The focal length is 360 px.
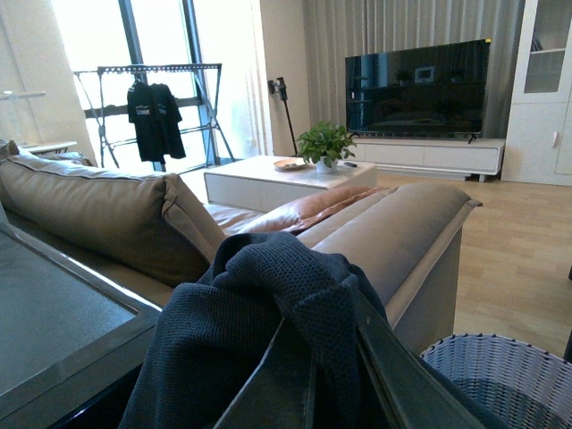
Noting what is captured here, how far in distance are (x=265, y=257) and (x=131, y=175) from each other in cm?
68.9

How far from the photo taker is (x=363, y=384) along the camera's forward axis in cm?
6.6

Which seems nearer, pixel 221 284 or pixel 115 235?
pixel 221 284

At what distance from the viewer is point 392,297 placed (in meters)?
0.69

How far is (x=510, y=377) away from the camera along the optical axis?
2.953ft

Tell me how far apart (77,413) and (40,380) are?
4.5 centimetres

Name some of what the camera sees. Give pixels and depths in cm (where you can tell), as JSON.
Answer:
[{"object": "white coffee table", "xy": [269, 178]}, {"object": "television", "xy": [417, 79]}, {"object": "potted plant", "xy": [326, 142]}, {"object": "drying rack", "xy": [152, 69]}, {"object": "tan sofa", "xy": [117, 214], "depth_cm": 66.6}, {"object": "grey-and-white woven basket", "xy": [500, 365], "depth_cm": 91.3}]

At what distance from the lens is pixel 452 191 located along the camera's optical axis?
1.10 m

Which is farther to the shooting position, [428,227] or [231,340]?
[428,227]

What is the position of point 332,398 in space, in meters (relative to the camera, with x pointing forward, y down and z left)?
(0.068, 0.034, -0.009)

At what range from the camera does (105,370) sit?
0.25 metres

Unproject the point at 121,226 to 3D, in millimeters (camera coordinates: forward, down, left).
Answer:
(665, 13, 306)

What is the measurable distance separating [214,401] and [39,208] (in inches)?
37.10

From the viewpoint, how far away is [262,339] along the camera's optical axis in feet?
0.29

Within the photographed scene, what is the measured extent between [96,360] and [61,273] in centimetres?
19.1

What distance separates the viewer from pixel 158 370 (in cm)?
9.8

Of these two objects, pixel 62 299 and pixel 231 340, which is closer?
pixel 231 340

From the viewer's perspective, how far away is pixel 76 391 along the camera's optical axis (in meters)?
0.23
